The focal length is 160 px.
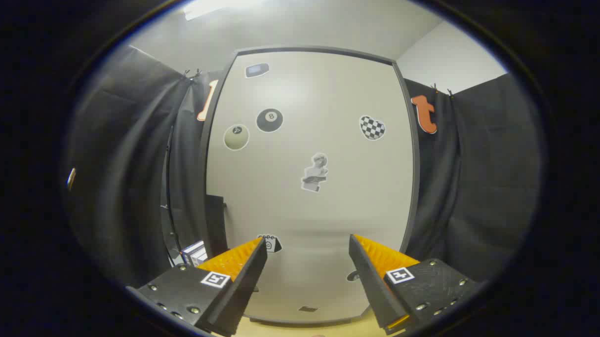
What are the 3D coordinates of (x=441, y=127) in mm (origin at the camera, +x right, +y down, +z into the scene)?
(805, -289, 640)

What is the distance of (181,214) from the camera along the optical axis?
2.092 feet

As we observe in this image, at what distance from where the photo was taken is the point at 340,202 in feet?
0.741

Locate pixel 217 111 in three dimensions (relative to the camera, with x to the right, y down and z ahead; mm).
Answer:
(-141, -113, 234)

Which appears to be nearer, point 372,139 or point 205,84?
point 372,139

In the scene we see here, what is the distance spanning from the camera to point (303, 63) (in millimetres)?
240

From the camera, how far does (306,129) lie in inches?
9.14

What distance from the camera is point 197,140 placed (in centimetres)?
64.8

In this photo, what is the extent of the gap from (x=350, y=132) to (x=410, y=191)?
152mm

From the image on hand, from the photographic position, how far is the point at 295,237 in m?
0.223

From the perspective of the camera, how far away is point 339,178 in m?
0.228

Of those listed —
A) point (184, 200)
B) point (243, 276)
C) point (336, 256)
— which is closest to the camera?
point (243, 276)

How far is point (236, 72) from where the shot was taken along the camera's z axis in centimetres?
23.9

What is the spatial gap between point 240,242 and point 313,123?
24.0cm

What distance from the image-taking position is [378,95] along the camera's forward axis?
0.776ft

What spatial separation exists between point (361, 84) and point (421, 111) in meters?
0.693

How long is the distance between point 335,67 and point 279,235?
345 mm

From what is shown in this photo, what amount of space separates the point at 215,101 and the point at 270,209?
22.9 cm

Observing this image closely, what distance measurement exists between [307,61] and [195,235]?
918 mm

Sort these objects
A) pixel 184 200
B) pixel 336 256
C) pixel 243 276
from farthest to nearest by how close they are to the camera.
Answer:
pixel 184 200
pixel 336 256
pixel 243 276

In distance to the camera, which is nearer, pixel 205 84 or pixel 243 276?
pixel 243 276

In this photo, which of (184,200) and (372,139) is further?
(184,200)

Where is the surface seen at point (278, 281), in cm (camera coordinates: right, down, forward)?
(-4.1, 22.8, 21.7)
